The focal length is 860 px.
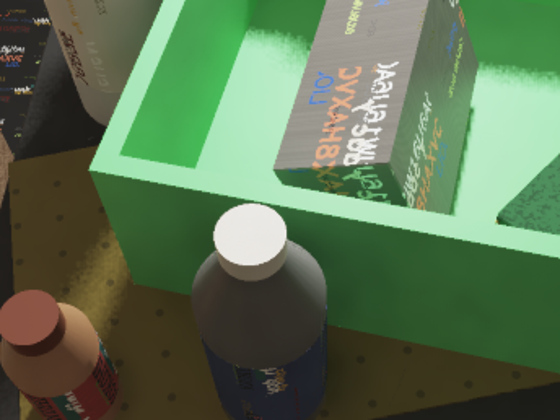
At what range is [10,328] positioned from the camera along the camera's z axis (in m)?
0.407

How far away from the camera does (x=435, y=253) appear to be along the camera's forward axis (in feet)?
1.380

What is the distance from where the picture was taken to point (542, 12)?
64.5cm

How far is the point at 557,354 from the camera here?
474mm

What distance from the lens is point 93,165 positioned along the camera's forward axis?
1.443 feet

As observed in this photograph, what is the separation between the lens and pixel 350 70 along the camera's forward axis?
1.600 feet

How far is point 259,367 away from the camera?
392 mm

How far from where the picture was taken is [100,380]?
0.451 metres
